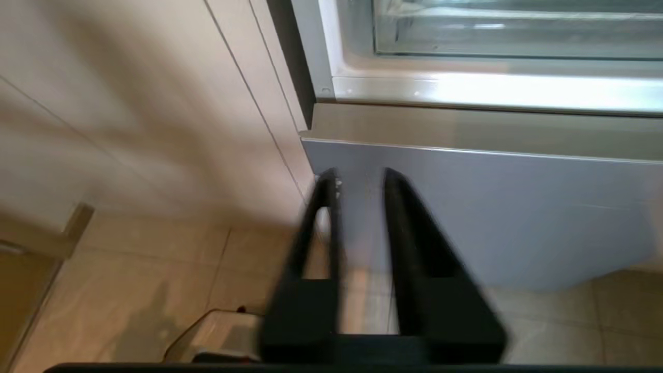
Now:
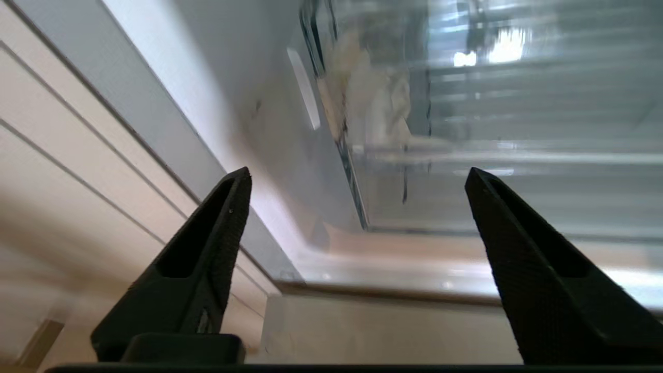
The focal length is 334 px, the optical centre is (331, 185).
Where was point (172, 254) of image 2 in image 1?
on the gripper
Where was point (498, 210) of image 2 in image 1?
on the gripper
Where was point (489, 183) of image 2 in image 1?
on the gripper
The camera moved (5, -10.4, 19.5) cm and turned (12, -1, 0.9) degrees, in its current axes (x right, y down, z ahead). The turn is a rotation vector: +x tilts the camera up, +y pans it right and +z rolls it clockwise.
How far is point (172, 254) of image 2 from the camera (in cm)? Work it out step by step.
Match in image 1: it moves with the camera, so can't triangulate
Depth by eye ≈ 8.1 cm
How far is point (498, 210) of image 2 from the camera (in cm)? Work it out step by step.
Match in image 1: it moves with the camera, so can't triangulate
Depth by eye ≈ 10.1 cm
